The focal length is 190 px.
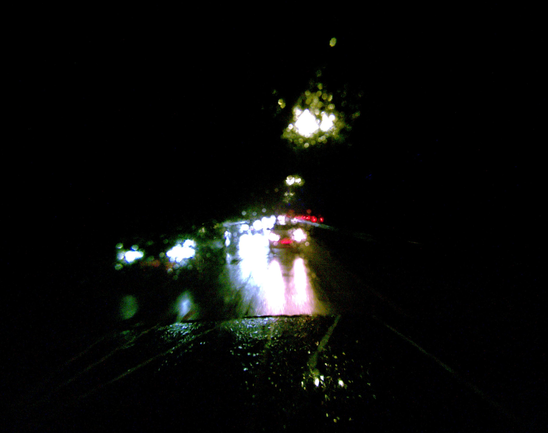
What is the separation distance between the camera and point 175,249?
5.16 meters

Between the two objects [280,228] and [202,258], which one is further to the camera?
[280,228]

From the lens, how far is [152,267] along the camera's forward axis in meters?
4.86

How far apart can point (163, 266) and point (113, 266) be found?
4.68m

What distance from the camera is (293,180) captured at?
47.7 metres

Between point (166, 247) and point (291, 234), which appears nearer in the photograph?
point (166, 247)

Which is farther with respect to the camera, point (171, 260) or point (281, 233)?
point (281, 233)

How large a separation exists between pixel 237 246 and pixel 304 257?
505 cm

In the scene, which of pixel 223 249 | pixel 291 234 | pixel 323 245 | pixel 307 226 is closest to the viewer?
pixel 223 249

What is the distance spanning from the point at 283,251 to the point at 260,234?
10.0 metres

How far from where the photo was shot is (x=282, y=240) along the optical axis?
863 cm

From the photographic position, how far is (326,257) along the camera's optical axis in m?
7.48

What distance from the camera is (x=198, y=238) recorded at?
6365 millimetres

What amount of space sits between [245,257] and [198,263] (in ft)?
8.85

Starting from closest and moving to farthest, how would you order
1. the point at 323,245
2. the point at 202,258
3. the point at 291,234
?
the point at 202,258 < the point at 291,234 < the point at 323,245

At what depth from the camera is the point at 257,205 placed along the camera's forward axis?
70.5m

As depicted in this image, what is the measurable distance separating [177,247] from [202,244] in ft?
3.38

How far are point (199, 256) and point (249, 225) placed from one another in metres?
14.0

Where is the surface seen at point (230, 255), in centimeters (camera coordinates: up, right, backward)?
(-171, -205, -890)

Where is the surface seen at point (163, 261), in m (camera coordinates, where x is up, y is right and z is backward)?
(-1.15, -3.03, -5.21)

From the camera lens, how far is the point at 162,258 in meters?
4.98

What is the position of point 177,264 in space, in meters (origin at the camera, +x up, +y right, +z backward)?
(-1.17, -2.50, -4.94)

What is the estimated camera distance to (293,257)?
789 cm
